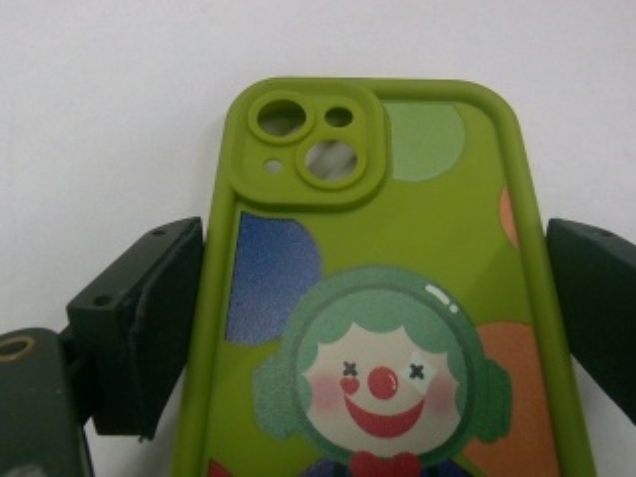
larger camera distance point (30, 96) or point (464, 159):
point (30, 96)
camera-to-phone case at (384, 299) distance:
8.2 centimetres
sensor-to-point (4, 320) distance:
10.5 centimetres
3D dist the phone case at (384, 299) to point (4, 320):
9.1 centimetres
